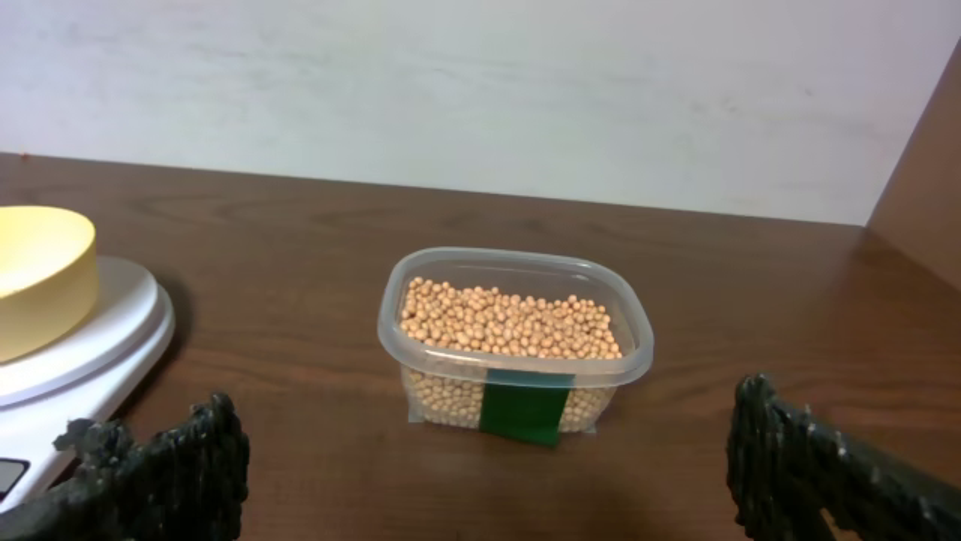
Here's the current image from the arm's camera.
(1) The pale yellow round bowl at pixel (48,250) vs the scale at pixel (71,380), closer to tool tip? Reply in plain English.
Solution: The scale sits closer.
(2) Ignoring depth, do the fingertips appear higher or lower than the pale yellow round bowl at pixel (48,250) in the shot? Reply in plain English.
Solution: The fingertips are lower in the shot.
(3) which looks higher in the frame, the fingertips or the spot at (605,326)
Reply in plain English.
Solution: In the frame, the spot at (605,326) appears higher than the fingertips.
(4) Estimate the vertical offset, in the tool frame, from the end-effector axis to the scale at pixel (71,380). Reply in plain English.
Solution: The up/down offset of the scale at pixel (71,380) from the tool axis, in gripper coordinates, is 9.4 cm down.
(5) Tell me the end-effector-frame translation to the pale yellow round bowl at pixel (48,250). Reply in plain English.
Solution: It's 27.8 cm left, 4.8 cm down and 21.5 cm forward in the gripper's frame.
